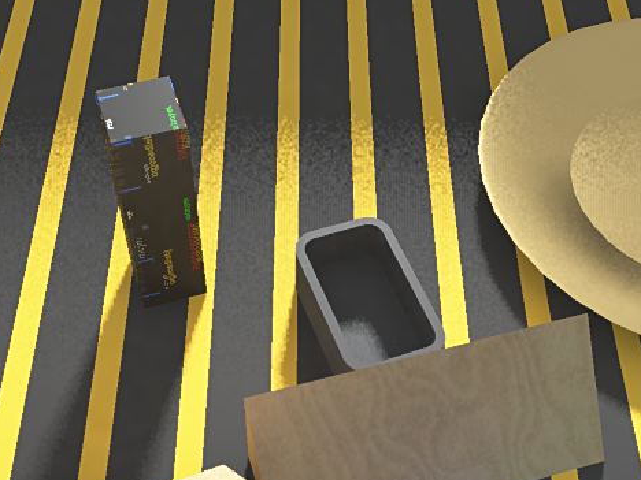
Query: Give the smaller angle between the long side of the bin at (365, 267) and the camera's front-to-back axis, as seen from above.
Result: approx. 22°
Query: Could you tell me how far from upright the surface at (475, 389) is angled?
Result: approx. 42°
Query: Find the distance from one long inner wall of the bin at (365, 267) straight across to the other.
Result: approx. 3.9cm
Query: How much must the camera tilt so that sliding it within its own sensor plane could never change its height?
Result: approx. 39°
